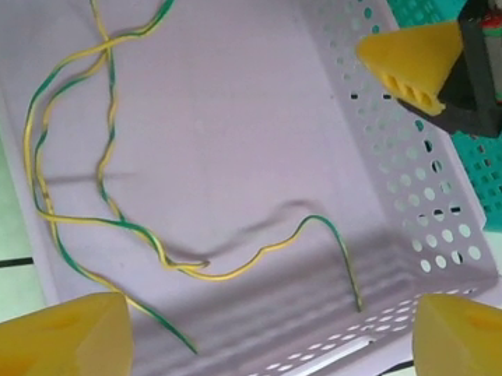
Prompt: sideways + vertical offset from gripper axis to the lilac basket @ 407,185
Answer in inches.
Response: Go 3.8 inches to the right and 5.6 inches down.

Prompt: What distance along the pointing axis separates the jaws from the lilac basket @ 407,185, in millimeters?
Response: Around 257 millimeters forward.

